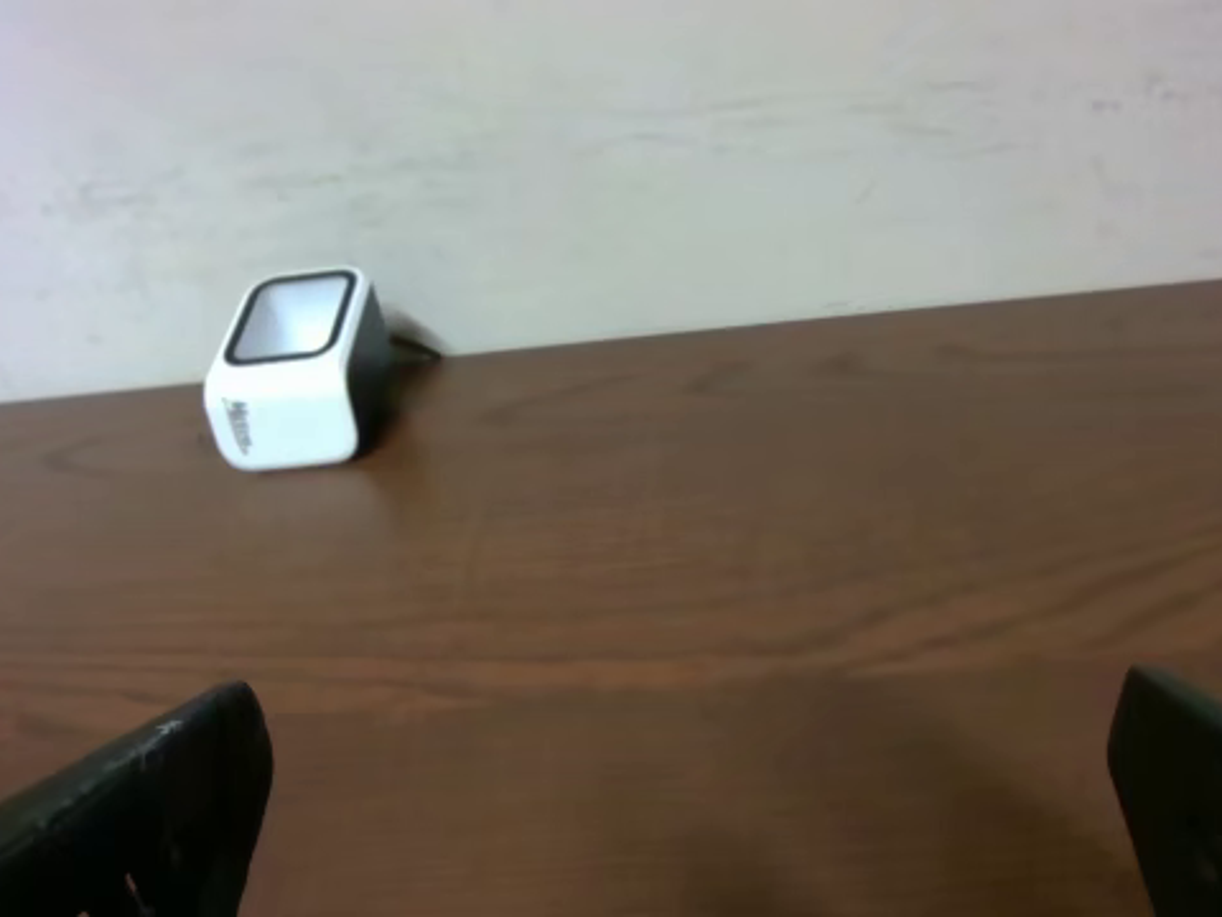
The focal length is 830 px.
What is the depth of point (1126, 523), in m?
0.364
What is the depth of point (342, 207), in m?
0.558
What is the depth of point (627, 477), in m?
0.445
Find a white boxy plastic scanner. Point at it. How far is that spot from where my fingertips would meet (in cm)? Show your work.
Where the fingertips would meet: at (675, 758), depth ~ 9.5 cm
White boxy plastic scanner: at (296, 383), depth ~ 46.7 cm
Ahead = object depth - fingertip depth = 46.7 - 9.5 = 37.2 cm
Right of the fingertips ~ -21.6 cm
Down from the fingertips ~ -7.6 cm
Straight-line distance = sqrt(ahead**2 + right**2 + down**2) = sqrt(37.2**2 + (-21.6)**2 + (-7.6)**2) = 43.7 cm
